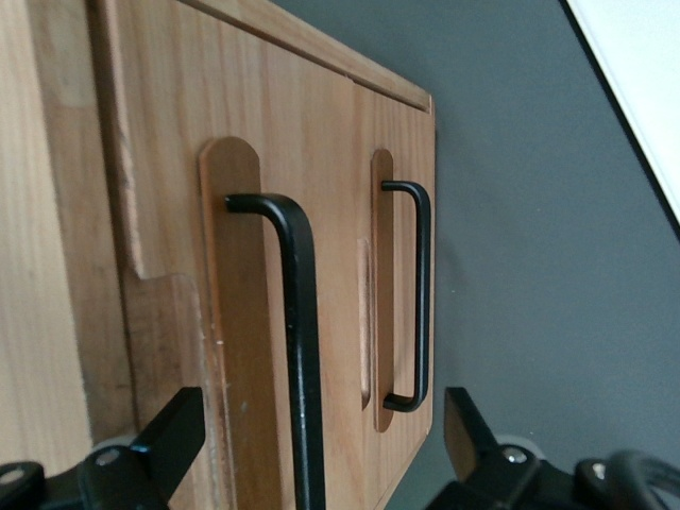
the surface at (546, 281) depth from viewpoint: 36.4 centimeters.
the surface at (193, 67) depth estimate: 14.1 centimeters.
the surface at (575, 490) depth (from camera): 9.0 centimeters.
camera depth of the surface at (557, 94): 33.3 centimeters.
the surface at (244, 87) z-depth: 16.3 centimeters.
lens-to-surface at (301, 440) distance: 15.3 centimeters.
